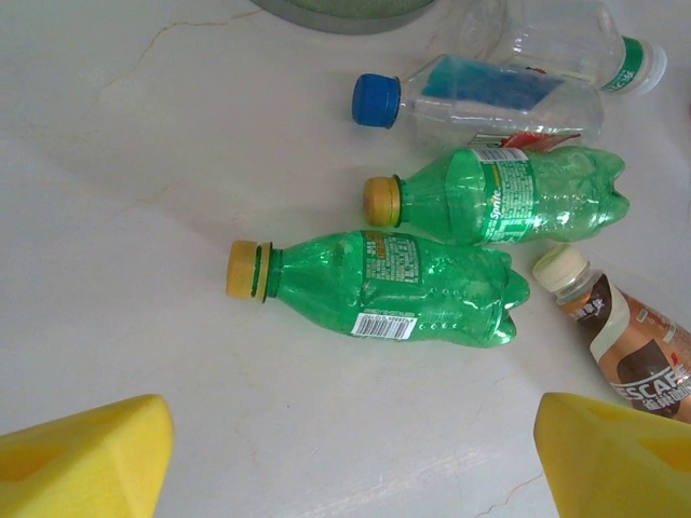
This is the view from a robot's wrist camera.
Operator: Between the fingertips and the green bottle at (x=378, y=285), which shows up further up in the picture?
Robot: The green bottle at (x=378, y=285)
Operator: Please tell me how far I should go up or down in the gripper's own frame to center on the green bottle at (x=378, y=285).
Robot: Down: 1.1 in
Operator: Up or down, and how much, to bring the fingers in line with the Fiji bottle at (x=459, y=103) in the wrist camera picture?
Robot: Up: 1.8 in
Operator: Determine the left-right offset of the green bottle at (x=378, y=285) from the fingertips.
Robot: Right: 0.5 in
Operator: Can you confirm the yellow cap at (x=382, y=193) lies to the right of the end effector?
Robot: Yes
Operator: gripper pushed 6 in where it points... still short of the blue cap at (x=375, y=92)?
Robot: Yes
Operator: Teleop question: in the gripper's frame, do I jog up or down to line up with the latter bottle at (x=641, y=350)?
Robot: Down
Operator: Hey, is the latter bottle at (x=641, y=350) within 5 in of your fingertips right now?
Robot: No
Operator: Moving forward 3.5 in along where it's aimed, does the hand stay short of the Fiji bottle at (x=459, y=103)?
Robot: Yes
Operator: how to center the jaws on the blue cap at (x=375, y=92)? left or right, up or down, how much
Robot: Right: 0.6 in, up: 2.1 in
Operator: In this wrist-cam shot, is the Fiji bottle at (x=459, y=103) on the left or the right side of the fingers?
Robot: Right
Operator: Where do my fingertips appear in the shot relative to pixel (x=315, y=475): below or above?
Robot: Above
